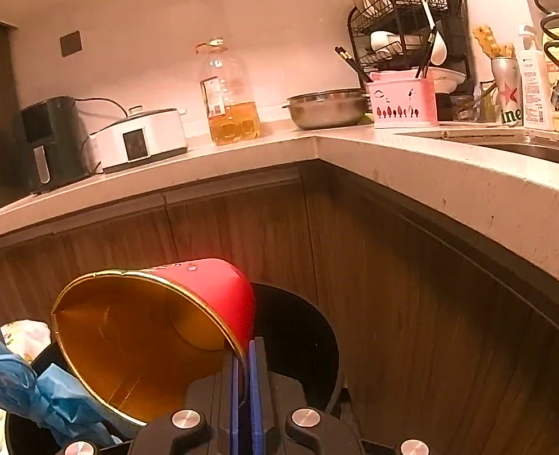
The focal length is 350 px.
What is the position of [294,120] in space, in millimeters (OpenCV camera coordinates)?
(55, -346, 1096)

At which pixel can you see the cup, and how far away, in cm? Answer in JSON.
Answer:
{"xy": [154, 331], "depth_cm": 15.3}

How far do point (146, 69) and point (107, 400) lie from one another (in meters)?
1.26

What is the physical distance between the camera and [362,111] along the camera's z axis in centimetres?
104.6

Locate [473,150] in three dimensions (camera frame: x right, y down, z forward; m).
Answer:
(0.184, -0.076, 0.288)

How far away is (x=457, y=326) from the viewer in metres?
0.31

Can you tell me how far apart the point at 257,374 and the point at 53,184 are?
1.08m

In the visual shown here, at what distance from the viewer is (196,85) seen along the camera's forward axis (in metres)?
1.16

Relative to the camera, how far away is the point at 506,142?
24.02 inches

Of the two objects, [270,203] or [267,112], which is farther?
[267,112]

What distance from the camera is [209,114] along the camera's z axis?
1008mm

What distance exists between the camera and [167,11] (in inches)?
41.95

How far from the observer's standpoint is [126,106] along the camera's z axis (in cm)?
113.5

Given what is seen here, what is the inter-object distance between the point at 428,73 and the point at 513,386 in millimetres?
682

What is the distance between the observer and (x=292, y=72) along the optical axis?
1.20 meters

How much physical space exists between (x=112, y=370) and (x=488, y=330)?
0.934 feet

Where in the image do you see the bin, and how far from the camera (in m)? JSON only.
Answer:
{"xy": [300, 338], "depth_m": 0.249}

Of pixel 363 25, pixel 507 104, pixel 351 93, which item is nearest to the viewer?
pixel 507 104

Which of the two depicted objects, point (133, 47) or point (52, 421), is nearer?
point (52, 421)
